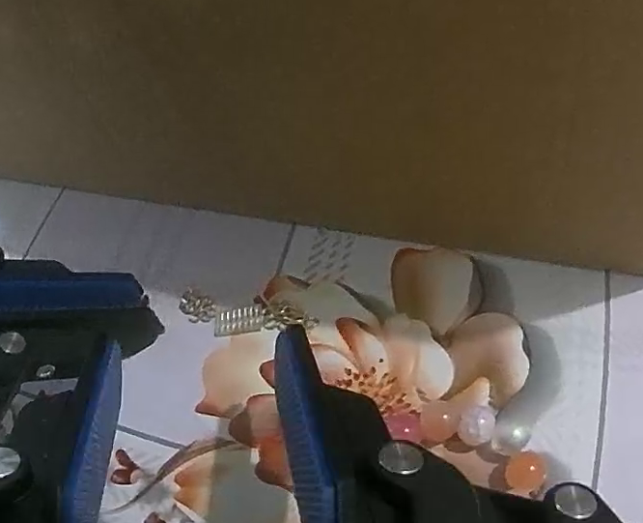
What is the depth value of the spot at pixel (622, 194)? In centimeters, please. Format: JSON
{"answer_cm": 13.4}

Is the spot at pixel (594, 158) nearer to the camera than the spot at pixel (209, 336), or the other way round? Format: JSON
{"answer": "spot at pixel (594, 158)"}

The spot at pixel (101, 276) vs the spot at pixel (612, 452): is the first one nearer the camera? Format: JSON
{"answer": false}

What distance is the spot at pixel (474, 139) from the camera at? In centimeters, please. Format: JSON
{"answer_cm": 13.4}

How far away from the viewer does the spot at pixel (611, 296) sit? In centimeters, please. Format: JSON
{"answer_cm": 15.9}

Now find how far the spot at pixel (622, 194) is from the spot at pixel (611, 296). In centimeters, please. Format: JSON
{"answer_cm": 3.7}

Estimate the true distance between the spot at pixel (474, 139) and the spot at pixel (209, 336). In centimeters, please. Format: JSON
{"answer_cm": 9.5}

